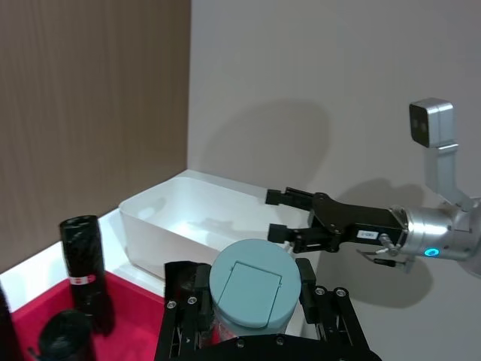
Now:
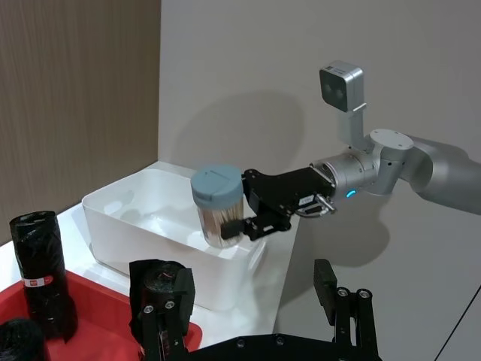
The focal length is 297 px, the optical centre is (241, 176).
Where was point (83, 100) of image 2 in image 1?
[120, 112]
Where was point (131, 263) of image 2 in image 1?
[166, 264]
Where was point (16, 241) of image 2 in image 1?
[64, 241]
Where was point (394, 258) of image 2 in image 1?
[428, 269]
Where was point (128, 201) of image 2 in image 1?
[160, 208]
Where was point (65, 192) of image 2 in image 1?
[103, 198]
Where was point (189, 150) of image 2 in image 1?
[217, 158]
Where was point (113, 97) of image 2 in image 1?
[148, 109]
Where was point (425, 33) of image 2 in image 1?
[457, 37]
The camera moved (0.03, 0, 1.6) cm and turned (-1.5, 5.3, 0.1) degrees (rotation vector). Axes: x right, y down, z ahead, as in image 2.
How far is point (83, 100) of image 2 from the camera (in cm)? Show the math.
Match in image 1: (120, 112)
Lens distortion: small
Without the rotation = (120, 112) rotated by (1.5, -5.3, -0.1) degrees = (86, 101)
Disparity in x = 86 − 83 = 3 px, too small to triangulate
Depth ≈ 62.7 cm
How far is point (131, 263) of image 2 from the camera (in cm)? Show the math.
Match in image 1: (166, 264)
Lens distortion: small
Without the rotation = (166, 264) rotated by (1.5, -5.3, -0.1) degrees = (137, 258)
Disparity in x = 137 − 131 = 6 px, too small to triangulate
Depth ≈ 29.2 cm
